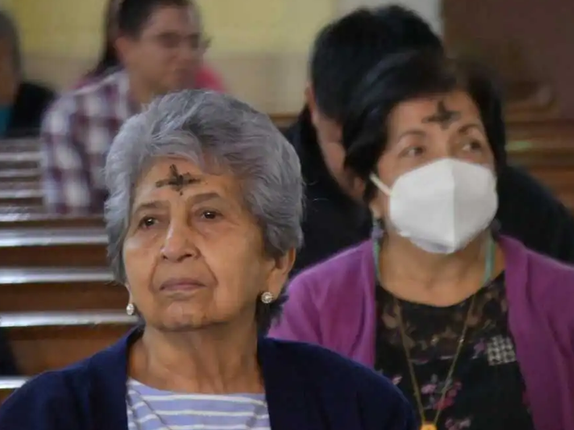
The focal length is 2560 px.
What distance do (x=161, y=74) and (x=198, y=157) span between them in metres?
3.95

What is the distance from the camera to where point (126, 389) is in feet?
8.71

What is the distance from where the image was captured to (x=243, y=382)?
2.73 metres

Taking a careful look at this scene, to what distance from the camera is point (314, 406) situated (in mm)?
2658

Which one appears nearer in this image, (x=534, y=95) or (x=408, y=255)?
(x=408, y=255)

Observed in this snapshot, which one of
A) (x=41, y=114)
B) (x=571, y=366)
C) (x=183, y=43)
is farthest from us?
(x=41, y=114)

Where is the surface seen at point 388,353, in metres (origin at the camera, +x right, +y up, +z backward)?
(0.14, -0.19, -3.47)

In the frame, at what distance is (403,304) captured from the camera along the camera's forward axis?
11.5ft

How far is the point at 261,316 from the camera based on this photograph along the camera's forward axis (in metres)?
2.85

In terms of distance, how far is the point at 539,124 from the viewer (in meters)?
11.2

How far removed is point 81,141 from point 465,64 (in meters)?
3.23

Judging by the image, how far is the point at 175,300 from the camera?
8.50ft

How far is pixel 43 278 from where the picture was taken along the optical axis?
5.21 m

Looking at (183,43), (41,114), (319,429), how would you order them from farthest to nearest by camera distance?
1. (41,114)
2. (183,43)
3. (319,429)

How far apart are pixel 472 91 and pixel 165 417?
1063mm

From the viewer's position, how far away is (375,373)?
2.81 m

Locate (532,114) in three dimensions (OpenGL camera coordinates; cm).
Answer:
(122, 50, -1274)

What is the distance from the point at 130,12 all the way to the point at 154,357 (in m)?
3.95

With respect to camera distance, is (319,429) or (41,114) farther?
(41,114)

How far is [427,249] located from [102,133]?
3.27 metres

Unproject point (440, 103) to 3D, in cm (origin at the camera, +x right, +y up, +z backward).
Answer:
(21, 15, -349)

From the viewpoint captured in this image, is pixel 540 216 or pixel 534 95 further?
pixel 534 95

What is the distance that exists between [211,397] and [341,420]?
0.46 ft
